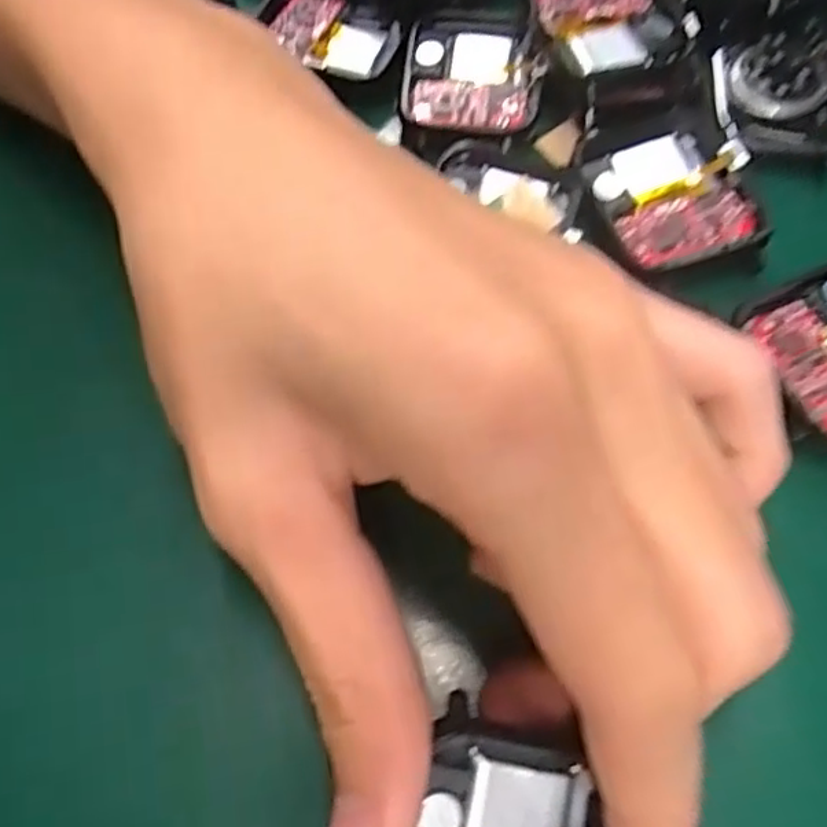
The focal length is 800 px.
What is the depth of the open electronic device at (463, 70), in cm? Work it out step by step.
Edge pixels: (403, 74), (545, 74)
Physical size ~ 3.9 cm
Apparent size = 545 - 403 = 142 px
Distance from the camera = focal length * physical size / apparent size = 800 * 3.9 / 142 = 22.0 cm
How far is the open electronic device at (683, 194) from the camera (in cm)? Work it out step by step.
Edge pixels: (591, 204), (737, 156)
Physical size ~ 3.7 cm
Apparent size = sqrt((737 - 591)**2 + (204 - 156)**2) = 154 px
Distance from the camera = focal length * physical size / apparent size = 800 * 3.7 / 154 = 19.2 cm
